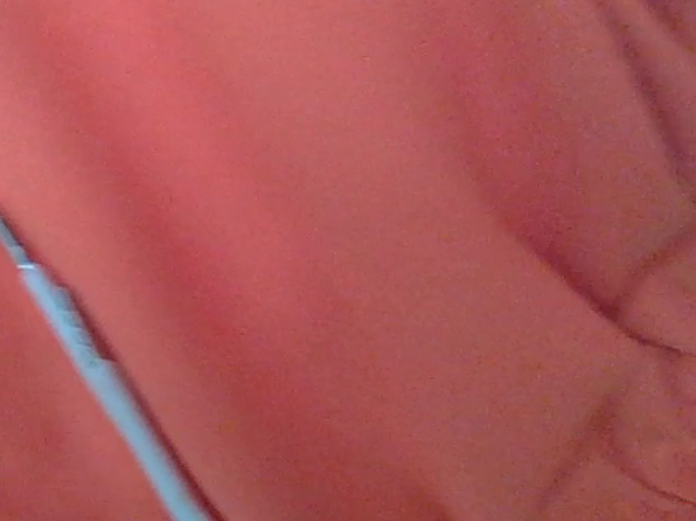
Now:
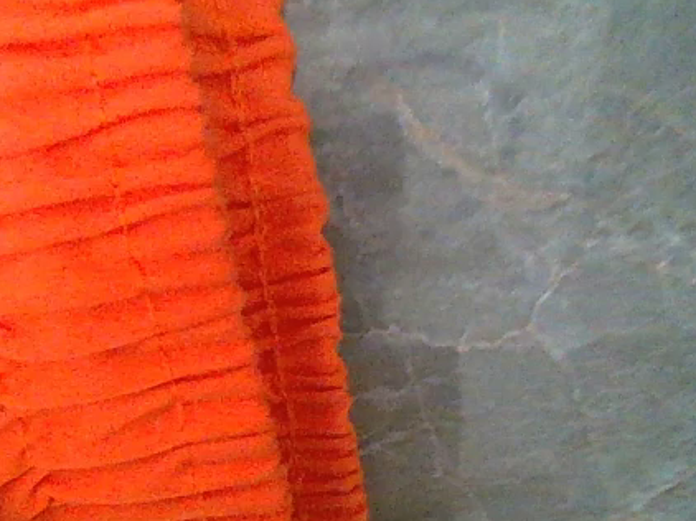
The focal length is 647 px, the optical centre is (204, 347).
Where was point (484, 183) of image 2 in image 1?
out of view
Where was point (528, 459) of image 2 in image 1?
out of view
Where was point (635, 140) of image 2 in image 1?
out of view
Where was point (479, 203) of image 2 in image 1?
out of view
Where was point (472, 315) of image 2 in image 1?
out of view
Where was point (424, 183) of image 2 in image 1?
out of view
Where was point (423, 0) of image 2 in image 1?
out of view
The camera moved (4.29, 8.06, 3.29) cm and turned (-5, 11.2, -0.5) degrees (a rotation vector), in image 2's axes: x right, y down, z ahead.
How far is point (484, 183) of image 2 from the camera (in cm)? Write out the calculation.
In image 1: out of view, so can't triangulate
Depth ≈ 8.8 cm
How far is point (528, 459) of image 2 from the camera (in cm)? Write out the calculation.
In image 1: out of view, so can't triangulate
Depth ≈ 9.7 cm
